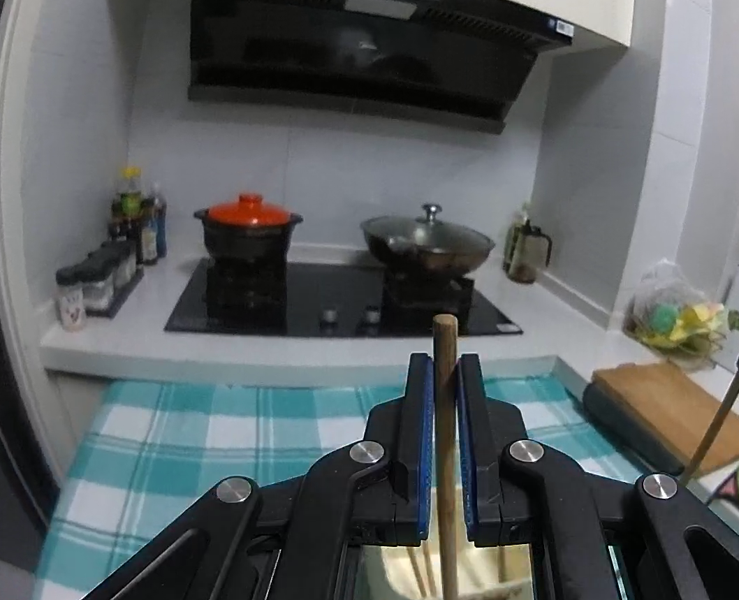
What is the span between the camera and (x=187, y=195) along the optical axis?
112.0 centimetres

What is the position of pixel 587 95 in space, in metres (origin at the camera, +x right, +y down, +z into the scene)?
(0.592, -0.565, 0.984)

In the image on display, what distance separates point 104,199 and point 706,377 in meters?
1.470

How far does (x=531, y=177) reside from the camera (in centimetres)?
127.8

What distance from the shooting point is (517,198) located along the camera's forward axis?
1299 millimetres

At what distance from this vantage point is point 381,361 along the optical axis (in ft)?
2.482

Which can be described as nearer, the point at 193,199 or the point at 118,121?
the point at 118,121

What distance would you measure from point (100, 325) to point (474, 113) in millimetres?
1053

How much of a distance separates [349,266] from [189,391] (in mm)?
633

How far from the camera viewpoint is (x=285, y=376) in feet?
2.376

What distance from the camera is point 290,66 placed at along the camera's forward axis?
0.911 m

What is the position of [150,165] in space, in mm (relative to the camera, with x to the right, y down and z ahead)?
(-631, -353, 1063)

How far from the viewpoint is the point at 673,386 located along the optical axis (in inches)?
25.90

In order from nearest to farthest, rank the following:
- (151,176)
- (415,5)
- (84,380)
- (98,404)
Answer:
1. (98,404)
2. (84,380)
3. (415,5)
4. (151,176)

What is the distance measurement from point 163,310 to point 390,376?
483mm

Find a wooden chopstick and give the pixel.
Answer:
(446,466)

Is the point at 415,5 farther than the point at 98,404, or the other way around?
the point at 415,5

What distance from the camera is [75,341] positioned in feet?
2.142
